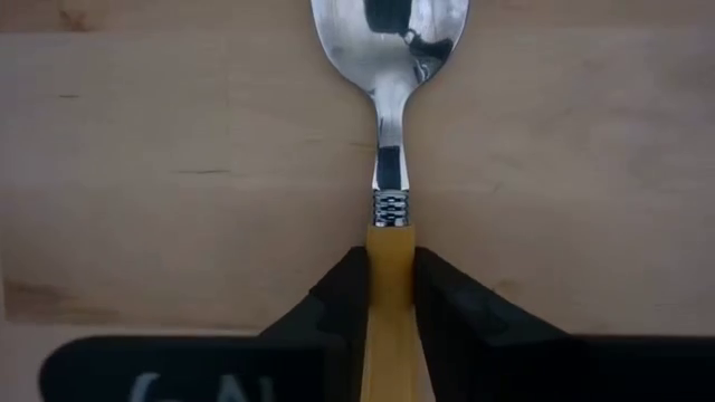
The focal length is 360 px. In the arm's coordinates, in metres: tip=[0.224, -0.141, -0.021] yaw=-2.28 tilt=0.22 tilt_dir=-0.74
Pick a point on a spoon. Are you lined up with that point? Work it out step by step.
Spoon: pixel (390, 67)
Where the gripper would land: (393, 267)
Error right in the picture ≈ -0.002 m
Error up in the picture ≈ 0.056 m
Picture right, in the arm's axes = (cos(yaw), sin(yaw)) = (cos(-2.28), sin(-2.28)) = (-0.651, -0.759)
Picture up, in the arm's axes = (-sin(yaw), cos(yaw)) = (0.759, -0.651)
Move = error right · picture right + error up · picture up = -0.002 · (-0.651, -0.759) + 0.056 · (0.759, -0.651) = (0.044, -0.035) m
Goal = tip + move = (0.224, -0.141) + (0.044, -0.035) = (0.268, -0.176) m
Length of the move = √(0.044² + (-0.035)²) = 0.056 m
Lined up (within 0.02 m)? 0.056 ≥ 0.02, so no
